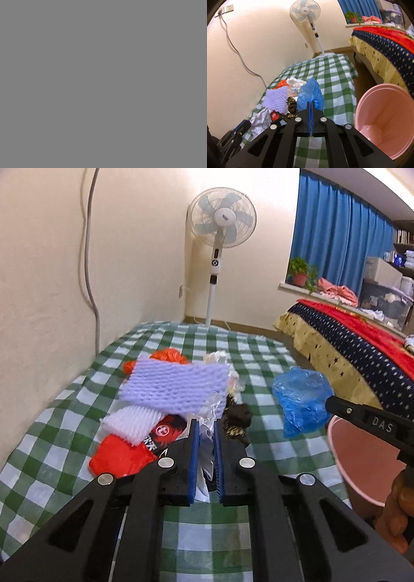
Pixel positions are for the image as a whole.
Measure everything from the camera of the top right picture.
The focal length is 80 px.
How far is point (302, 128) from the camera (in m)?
0.068
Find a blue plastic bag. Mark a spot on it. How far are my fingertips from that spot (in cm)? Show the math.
Where the fingertips would meet: at (311, 106), depth ≈ 12.9 cm
Blue plastic bag: at (309, 93), depth ≈ 13.5 cm
Forward = object depth − fingertip depth = 13.5 − 12.9 = 0.6 cm
Right of the fingertips ≈ -0.2 cm
Down from the fingertips ≈ -2.3 cm
Total distance = √(forward² + right² + down²) = √(0.6² + (-0.2)² + (-2.3)²) = 2.4 cm
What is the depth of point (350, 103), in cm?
19.1
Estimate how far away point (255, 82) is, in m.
0.391
